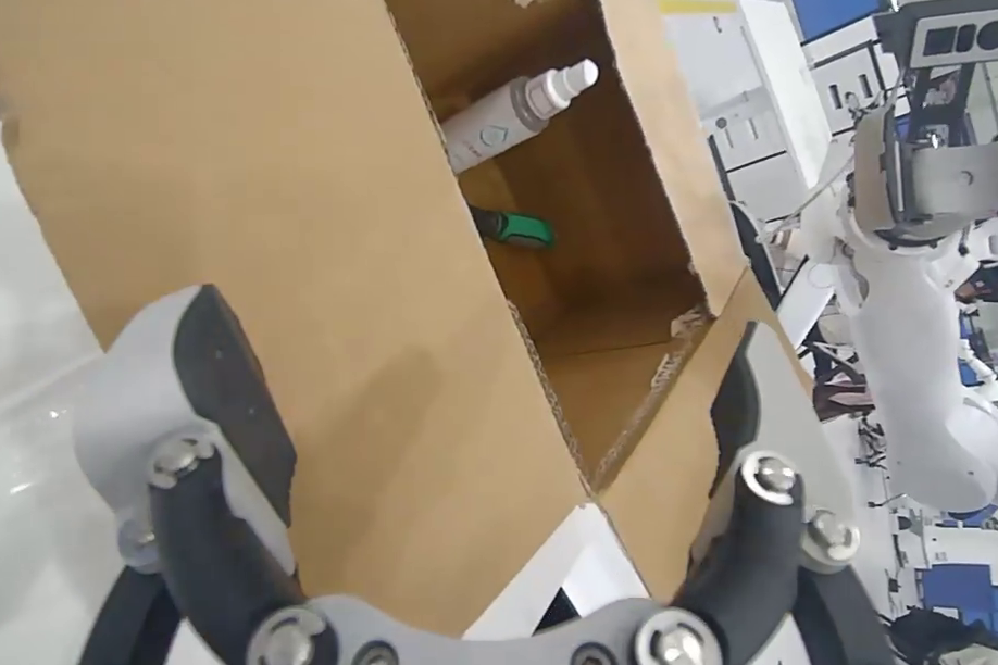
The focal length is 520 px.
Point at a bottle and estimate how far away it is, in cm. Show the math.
Location: (515, 114)
Opposite edges: (505, 84), (534, 134)
Size in the image = sqrt((534 - 505)**2 + (134 - 84)**2) = 58 px
Actual size ~ 3.8 cm
Depth = focal length * actual size / size in the image = 520 * 3.8 / 58 = 34.1 cm
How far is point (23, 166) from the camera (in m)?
0.114
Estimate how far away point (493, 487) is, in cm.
18.9
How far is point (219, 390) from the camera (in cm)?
9.3
